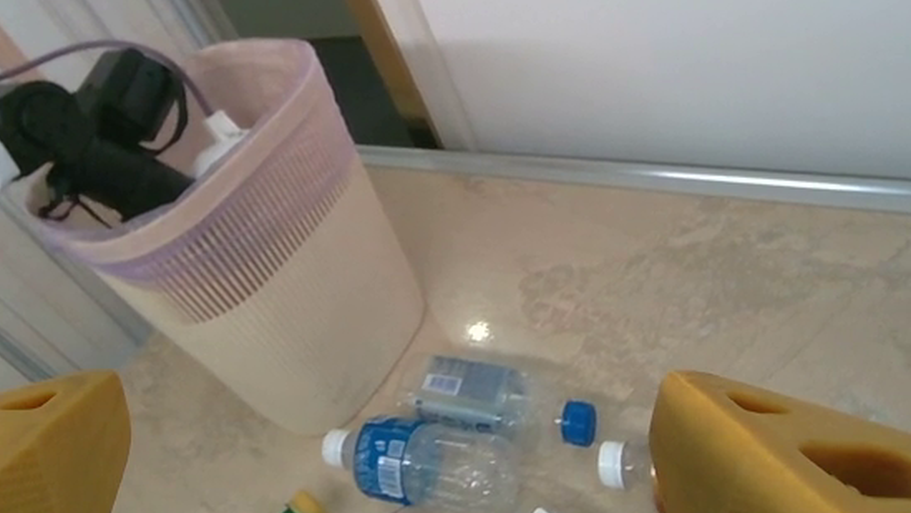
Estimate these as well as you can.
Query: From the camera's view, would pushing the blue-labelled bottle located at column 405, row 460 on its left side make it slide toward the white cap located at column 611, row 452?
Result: yes
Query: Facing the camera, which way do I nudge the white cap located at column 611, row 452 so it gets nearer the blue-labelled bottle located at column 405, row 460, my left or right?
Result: right
